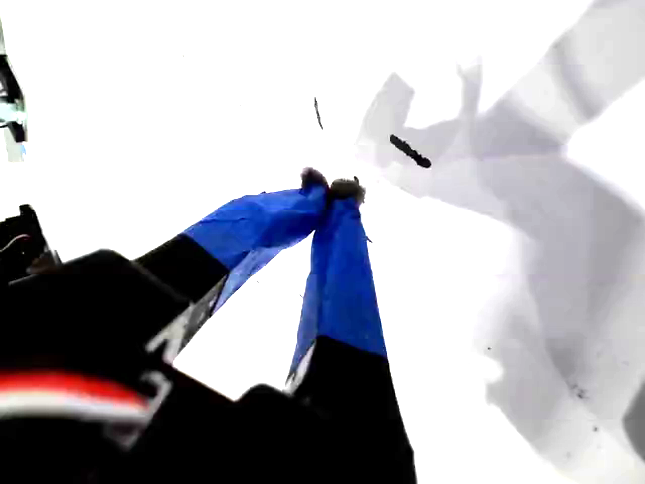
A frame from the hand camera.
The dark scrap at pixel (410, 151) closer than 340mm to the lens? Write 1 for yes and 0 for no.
1
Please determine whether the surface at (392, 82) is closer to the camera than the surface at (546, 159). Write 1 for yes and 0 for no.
0
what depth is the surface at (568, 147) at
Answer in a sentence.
The surface at (568, 147) appears at a camera distance of 131mm.
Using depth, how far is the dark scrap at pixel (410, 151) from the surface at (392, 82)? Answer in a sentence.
The real-world distance between the dark scrap at pixel (410, 151) and the surface at (392, 82) is approximately 24mm.
